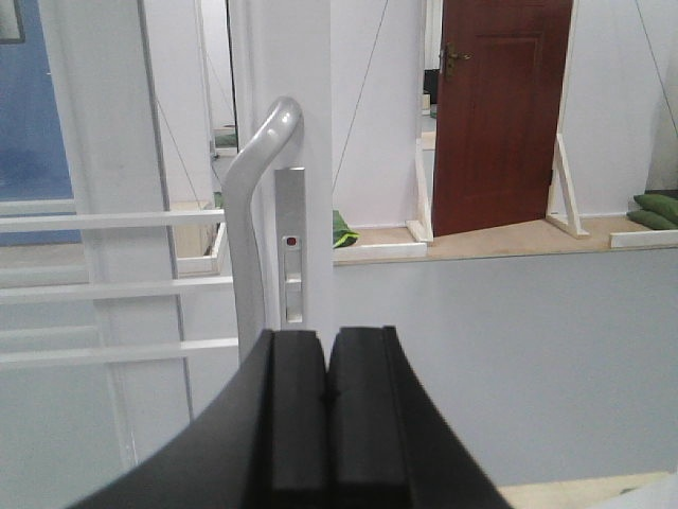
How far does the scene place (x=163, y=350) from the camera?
1.652 feet

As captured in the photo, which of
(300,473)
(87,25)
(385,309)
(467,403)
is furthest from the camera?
(385,309)

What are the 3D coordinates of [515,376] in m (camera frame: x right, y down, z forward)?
(0.673, 0.513, 1.869)

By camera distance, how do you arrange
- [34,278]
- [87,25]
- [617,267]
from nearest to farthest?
[87,25] → [34,278] → [617,267]

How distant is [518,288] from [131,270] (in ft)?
7.57

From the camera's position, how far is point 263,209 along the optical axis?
468mm

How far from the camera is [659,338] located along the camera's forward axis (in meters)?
2.08

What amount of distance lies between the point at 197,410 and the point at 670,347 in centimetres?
207.6

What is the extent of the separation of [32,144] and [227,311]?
229 millimetres

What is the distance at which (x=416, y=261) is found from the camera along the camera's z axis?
2851 millimetres

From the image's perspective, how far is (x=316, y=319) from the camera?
50.1 cm

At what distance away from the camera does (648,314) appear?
225.9 cm

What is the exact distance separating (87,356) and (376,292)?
2093 millimetres

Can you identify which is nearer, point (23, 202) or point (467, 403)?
point (23, 202)

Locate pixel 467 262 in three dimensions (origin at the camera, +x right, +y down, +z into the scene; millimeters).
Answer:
(766, 161, 2829)

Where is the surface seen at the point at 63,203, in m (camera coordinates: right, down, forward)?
(-0.239, -0.027, 0.478)

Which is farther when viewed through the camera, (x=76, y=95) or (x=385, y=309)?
(x=385, y=309)

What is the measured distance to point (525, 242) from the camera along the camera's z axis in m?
3.05

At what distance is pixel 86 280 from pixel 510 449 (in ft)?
4.67

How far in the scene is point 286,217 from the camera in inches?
18.20

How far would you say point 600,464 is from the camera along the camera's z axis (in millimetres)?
1470

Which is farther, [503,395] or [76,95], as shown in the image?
[503,395]

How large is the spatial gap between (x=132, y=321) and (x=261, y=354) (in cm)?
43.5
